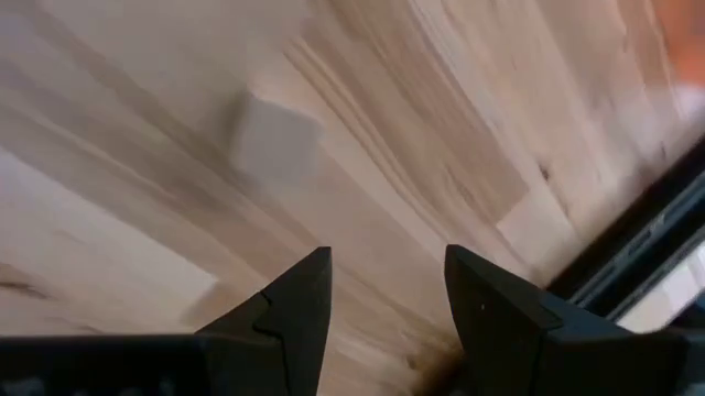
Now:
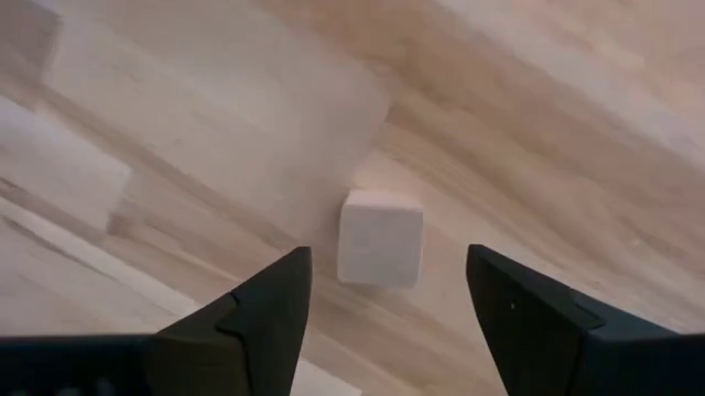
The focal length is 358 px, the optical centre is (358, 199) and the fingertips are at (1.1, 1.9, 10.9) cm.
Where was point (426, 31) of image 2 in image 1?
out of view
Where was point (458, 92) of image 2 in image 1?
[365, 26]
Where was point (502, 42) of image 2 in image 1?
out of view
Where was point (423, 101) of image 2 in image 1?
[334, 23]
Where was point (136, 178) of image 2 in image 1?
out of view
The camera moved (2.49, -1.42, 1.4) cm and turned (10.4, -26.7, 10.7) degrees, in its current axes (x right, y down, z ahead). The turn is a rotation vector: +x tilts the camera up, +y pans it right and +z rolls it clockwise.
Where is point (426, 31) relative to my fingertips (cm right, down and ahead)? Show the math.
Match in image 1: out of view, so can't triangulate
Depth ≈ 14.1 cm
Right of the camera = (x - centre x) · depth / focal length = (426 - 358) · 14.1 / 358 = 2.7 cm
Down from the camera = (y - centre y) · depth / focal length = (31 - 199) · 14.1 / 358 = -6.6 cm
From the fingertips = (right, down, depth) - fingertips = (2.7, -6.6, 14.1) - (1.1, 1.9, 10.9) = (1.6, -8.5, 3.2) cm
Would closing now pinch that exact spot? no
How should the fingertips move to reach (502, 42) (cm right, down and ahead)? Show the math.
Match in image 1: out of view, so can't triangulate
Depth ≈ 14.0 cm
Right of the camera = (x - centre x) · depth / focal length = (502 - 358) · 14.0 / 358 = 5.6 cm
Down from the camera = (y - centre y) · depth / focal length = (42 - 199) · 14.0 / 358 = -6.1 cm
From the fingertips = (right, down, depth) - fingertips = (5.6, -6.1, 14.0) - (1.1, 1.9, 10.9) = (4.5, -8.0, 3.1) cm
Would closing now pinch that exact spot? no
